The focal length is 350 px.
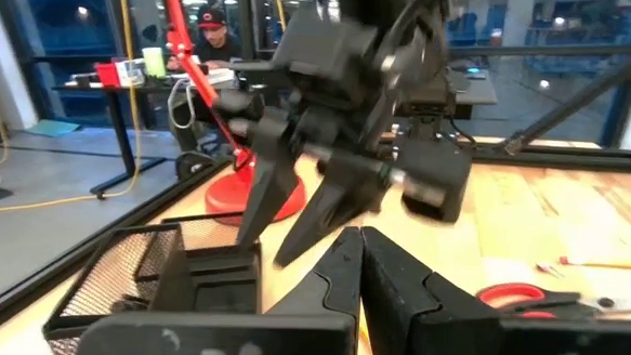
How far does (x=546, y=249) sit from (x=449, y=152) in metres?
0.294

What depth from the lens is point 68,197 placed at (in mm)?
2607

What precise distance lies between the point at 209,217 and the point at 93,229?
7.193ft

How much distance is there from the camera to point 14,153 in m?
3.620

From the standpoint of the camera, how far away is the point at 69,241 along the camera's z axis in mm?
2053

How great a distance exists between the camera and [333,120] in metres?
0.230

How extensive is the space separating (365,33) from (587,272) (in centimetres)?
35.6

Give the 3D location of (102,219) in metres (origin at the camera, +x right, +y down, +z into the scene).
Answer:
(-1.399, 0.274, 2.295)

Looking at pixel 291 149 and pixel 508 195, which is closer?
pixel 291 149

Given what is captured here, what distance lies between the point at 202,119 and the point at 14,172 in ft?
6.945

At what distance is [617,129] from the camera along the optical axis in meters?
2.910

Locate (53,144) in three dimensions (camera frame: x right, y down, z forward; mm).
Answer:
(-2880, -362, 3855)

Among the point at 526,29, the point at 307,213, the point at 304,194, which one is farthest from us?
the point at 526,29

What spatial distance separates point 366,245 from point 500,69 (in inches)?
140.80

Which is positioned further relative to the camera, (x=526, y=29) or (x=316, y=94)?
(x=526, y=29)

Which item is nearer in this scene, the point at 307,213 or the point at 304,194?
the point at 307,213

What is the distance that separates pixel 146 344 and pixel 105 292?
0.255 m

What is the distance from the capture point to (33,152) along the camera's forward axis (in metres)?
3.644

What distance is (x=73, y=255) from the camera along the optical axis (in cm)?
39.1

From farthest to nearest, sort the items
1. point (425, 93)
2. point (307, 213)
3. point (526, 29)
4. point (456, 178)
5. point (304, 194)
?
point (526, 29)
point (425, 93)
point (304, 194)
point (307, 213)
point (456, 178)

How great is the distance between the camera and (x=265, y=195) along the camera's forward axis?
22.4cm

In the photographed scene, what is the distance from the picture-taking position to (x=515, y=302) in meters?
0.313

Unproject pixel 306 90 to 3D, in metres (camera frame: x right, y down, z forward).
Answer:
(-0.005, -0.054, 0.219)
